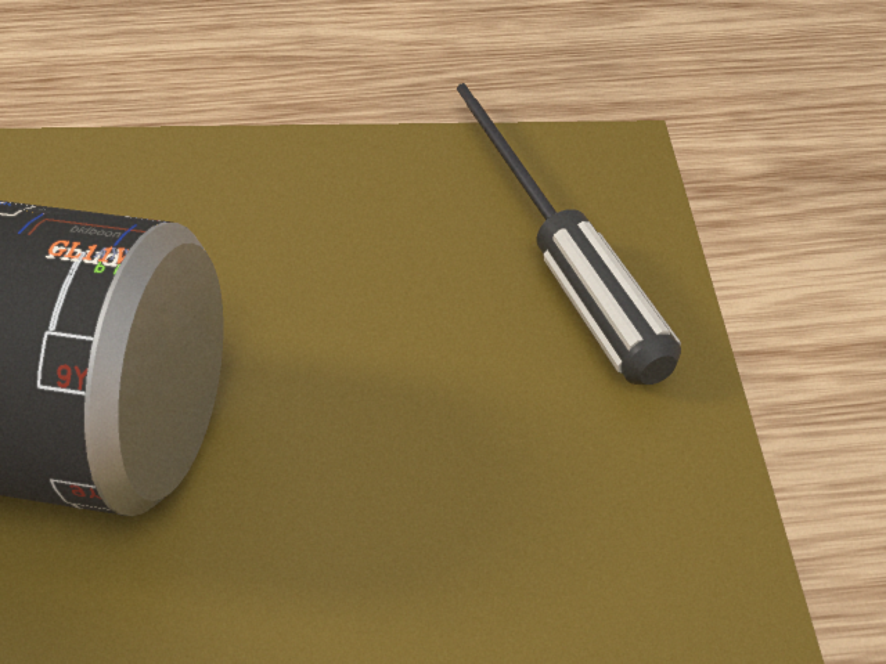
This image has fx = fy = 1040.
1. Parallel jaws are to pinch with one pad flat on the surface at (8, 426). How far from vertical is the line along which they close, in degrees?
69
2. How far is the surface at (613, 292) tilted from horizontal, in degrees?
7
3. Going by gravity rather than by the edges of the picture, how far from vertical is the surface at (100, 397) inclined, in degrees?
27
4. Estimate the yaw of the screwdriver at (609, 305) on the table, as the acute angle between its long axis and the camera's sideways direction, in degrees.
69
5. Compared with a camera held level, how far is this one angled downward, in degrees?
46
